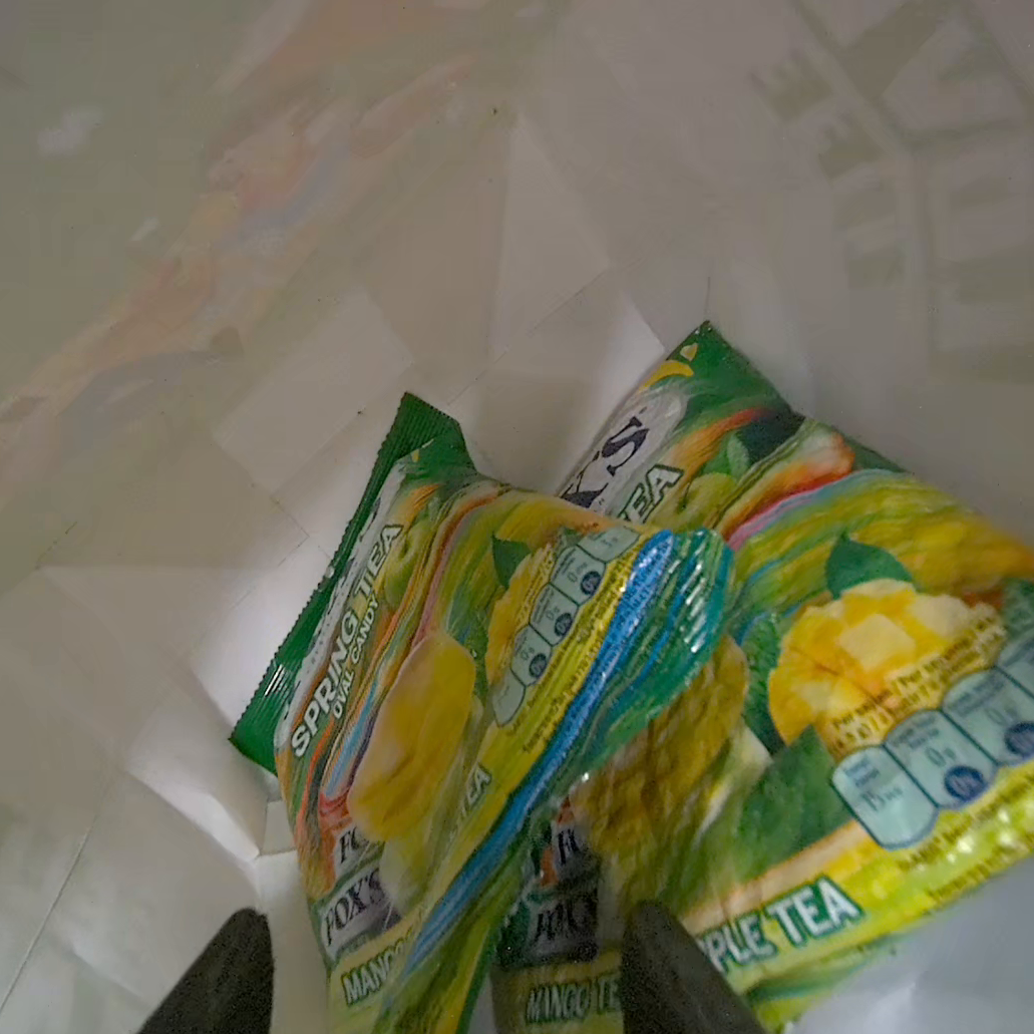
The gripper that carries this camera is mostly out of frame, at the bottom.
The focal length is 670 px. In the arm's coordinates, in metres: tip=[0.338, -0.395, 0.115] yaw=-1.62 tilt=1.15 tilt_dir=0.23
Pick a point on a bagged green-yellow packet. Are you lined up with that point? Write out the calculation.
Bagged green-yellow packet: at (502, 629)
Where the gripper would land if lowered straight down: (584, 988)
Error right in the picture ≈ 0.000 m
Error up in the picture ≈ 0.063 m
Picture right, in the arm's axes = (cos(yaw), sin(yaw)) = (cos(-1.62), sin(-1.62)) = (-0.049, -0.999)
Picture up, in the arm's axes = (-sin(yaw), cos(yaw)) = (0.999, -0.049)
Move = error right × picture right + error up × picture up = 0.000 × (-0.049, -0.999) + 0.063 × (0.999, -0.049) = (0.063, -0.003) m
Goal = tip + move = (0.338, -0.395) + (0.063, -0.003) = (0.401, -0.398) m
Distance to move = √(0.063² + (-0.003)²) = 0.063 m
Lined up (within 0.02 m)? 0.063 ≥ 0.02, so no
